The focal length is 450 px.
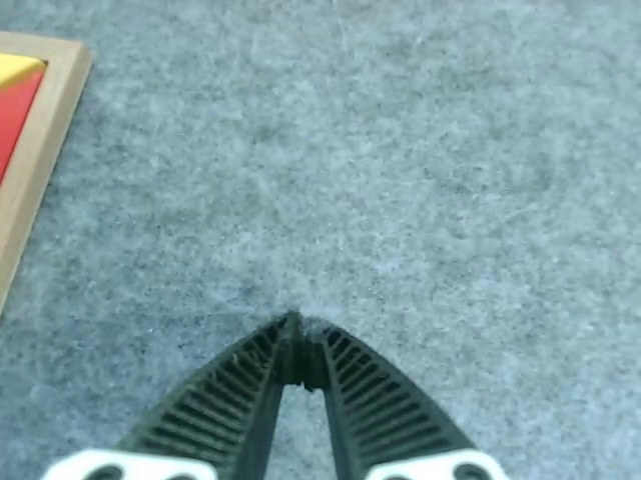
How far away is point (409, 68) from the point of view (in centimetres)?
17.2

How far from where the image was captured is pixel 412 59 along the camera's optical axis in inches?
6.81

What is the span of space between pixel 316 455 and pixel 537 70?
0.512 feet

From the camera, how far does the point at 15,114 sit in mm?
160

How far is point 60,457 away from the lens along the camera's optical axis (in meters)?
0.137

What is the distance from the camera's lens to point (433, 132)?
165mm

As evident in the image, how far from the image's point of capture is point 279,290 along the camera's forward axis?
0.150 metres

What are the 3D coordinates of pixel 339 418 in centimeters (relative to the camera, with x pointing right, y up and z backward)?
(0.2, -3.5, -9.0)

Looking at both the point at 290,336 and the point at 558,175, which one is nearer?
the point at 290,336

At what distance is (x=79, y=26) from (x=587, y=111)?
0.198 meters

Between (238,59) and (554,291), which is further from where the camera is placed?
(238,59)

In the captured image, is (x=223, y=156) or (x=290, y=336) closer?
(x=290, y=336)

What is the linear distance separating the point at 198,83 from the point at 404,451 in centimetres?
14.8

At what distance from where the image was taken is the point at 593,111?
6.50 inches

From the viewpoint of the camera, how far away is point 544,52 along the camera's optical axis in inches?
6.79

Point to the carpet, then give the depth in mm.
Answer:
(402, 150), 163 mm

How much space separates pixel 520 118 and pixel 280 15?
10.1 centimetres

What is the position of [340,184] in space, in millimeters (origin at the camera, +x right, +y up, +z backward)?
(3, 20, -160)
